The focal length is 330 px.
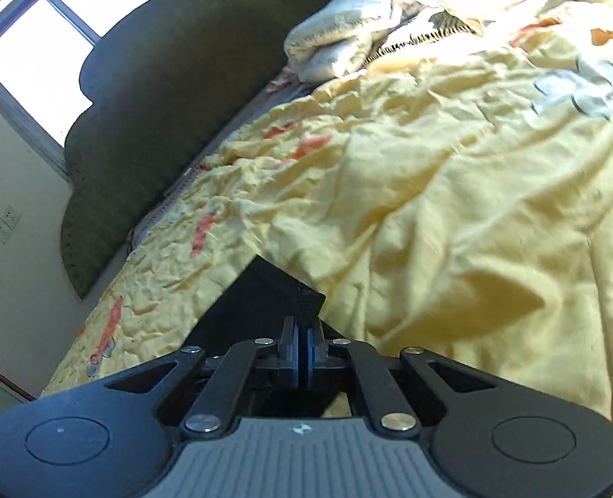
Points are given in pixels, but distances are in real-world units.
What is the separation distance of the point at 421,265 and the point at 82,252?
1.570 meters

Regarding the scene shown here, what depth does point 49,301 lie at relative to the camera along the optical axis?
125.2 centimetres

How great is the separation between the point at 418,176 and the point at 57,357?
1.850m

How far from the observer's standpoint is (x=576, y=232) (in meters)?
0.104

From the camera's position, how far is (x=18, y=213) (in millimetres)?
1119

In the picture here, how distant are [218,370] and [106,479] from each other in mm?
42

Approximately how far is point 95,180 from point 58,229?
0.980 ft

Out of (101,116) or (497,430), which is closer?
(497,430)

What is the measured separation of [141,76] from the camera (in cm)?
125.1

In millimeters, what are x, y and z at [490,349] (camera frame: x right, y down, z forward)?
(68, 37, 106)

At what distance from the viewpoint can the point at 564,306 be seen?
9.4 cm

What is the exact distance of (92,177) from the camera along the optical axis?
4.099ft

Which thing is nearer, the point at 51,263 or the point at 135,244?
the point at 135,244

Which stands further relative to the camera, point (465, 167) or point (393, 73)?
point (393, 73)

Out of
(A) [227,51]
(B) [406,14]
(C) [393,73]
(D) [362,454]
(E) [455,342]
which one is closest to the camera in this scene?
(D) [362,454]

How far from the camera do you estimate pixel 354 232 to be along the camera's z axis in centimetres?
20.2

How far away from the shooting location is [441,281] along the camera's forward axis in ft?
0.410

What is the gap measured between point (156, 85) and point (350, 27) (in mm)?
1077

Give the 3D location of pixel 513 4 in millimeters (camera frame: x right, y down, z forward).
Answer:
(290, -342, 303)

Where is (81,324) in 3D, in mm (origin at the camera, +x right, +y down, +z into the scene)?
(-1112, 373, 1349)

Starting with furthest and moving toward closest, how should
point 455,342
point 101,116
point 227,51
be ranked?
point 227,51 > point 101,116 > point 455,342

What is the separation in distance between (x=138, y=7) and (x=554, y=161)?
1.794 meters

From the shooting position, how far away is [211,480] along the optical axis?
1.62 inches
